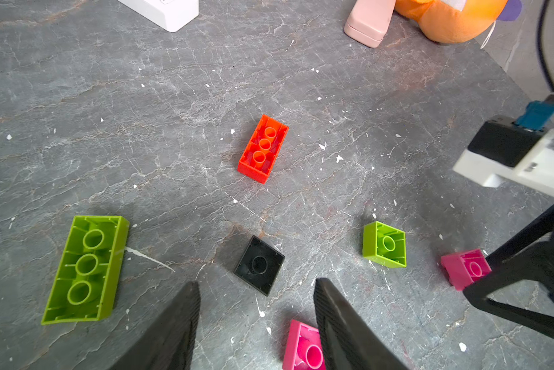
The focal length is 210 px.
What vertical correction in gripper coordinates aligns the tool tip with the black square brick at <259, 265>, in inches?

down by 1.8

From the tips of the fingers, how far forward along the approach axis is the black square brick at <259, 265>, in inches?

2.2

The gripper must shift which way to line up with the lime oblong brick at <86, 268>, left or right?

left

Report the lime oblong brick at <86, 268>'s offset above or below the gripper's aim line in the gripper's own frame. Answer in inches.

down by 1.4

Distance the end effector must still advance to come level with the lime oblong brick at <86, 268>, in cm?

4.3

